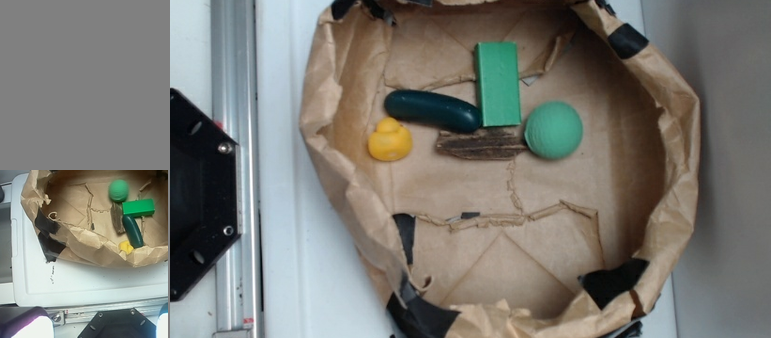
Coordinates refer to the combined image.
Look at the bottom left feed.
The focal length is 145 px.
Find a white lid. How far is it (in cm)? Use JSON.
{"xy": [111, 280], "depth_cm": 28.3}
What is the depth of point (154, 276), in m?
0.281
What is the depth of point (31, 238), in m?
0.295
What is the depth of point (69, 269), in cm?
28.7
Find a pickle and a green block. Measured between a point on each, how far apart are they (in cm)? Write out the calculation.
Pickle: at (133, 230), depth ≈ 26.4 cm
Green block: at (138, 208), depth ≈ 27.2 cm
Offset across the image ≈ 4.8 cm
Depth offset = 27.2 - 26.4 = 0.8 cm
Distance = √(offset across the image² + depth offset²) = √(4.8² + 0.8²) = 4.9 cm
